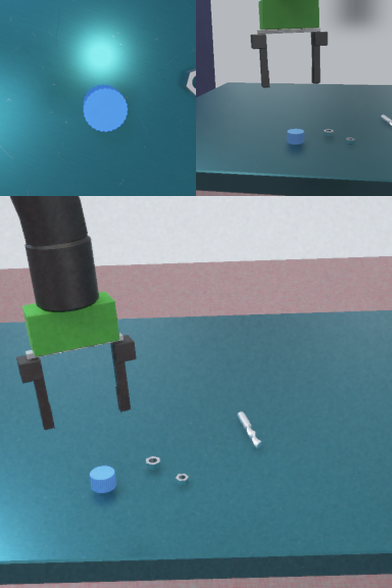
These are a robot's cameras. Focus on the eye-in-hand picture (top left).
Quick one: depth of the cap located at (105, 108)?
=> Around 16.6 centimetres
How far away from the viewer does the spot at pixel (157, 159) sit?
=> Around 19.4 centimetres
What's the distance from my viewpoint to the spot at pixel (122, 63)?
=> Around 18.0 centimetres
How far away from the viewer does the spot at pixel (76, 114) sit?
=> Around 18.4 centimetres
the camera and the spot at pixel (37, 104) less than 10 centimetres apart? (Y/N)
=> N
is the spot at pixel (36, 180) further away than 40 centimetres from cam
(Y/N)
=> N
